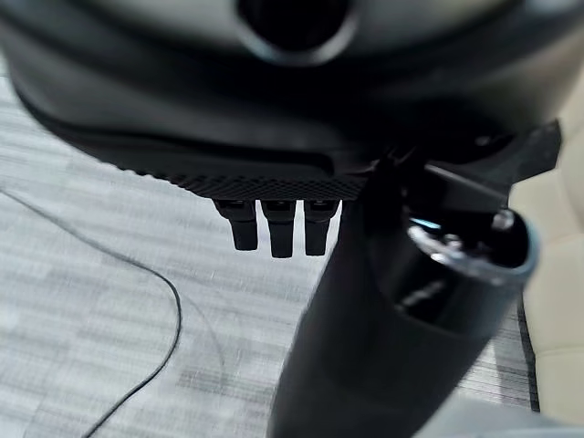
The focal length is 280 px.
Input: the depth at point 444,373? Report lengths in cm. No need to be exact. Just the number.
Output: 7
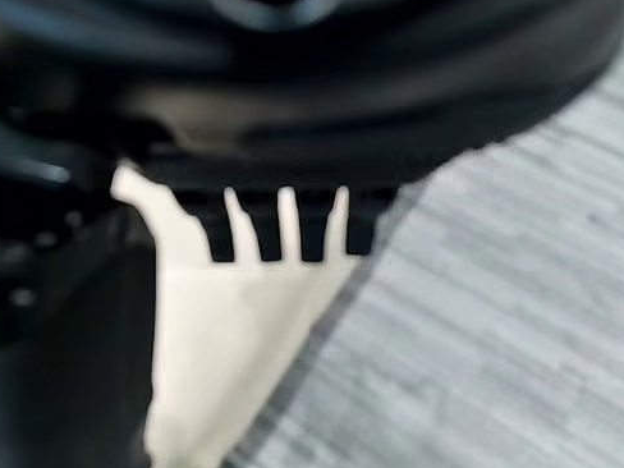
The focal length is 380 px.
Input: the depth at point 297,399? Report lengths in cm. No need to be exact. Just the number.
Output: 59
